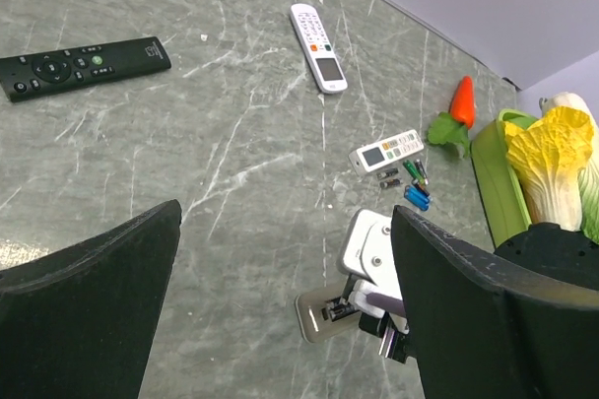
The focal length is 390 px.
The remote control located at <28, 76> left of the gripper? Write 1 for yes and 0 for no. 1
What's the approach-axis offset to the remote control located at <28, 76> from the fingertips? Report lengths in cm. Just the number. 18.6
